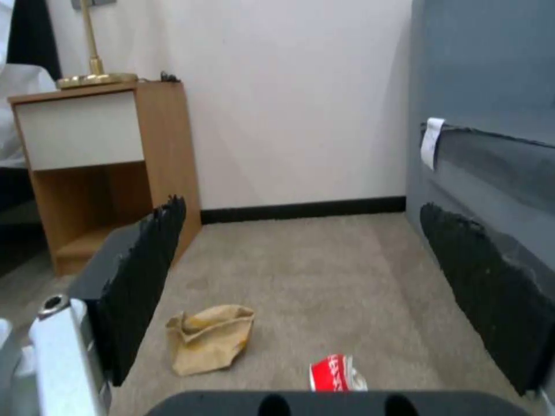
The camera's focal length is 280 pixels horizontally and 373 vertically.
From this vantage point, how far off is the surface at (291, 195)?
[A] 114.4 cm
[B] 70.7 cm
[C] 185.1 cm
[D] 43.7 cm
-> A
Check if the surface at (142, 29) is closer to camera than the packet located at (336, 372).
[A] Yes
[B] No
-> B
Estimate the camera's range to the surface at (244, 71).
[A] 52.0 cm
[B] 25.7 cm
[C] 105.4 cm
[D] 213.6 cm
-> C
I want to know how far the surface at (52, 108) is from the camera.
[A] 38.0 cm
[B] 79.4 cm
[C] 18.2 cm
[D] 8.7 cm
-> B
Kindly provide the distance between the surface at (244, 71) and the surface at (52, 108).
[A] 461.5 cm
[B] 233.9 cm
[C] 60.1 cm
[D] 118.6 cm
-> C
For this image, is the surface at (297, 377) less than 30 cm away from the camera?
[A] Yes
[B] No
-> B
